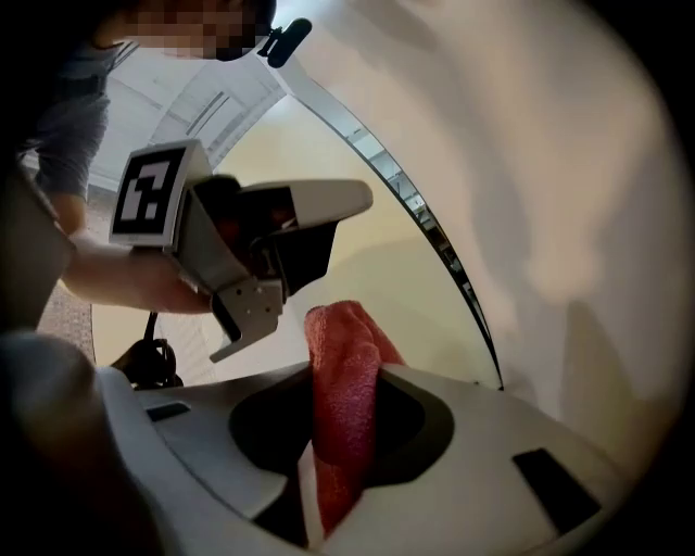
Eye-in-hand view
Operator: Looking at this photo, what's the depth of the surface at (409, 332), in centimetres? Answer in a sentence.
Robot: Relative to the camera, the surface at (409, 332) sits at a depth of 39.6 cm.
Operator: is the surface at (391, 189) further away than 20 cm from cam
(Y/N)
Robot: Y
Operator: what depth is the red cloth @ (338, 331) at
In centimetres, please. Answer in a sentence.
Robot: In camera coordinates, the red cloth @ (338, 331) has a depth of 9.6 cm.
Operator: depth of the surface at (463, 312)
In centimetres, please. Answer in a sentence.
Robot: The z-distance from the camera to the surface at (463, 312) is 35.4 cm.
Operator: Where along the depth axis is the surface at (342, 328), counting from the camera, in centimetres? Answer in a sentence.
Robot: The camera sees the surface at (342, 328) at a depth of 9.7 cm.
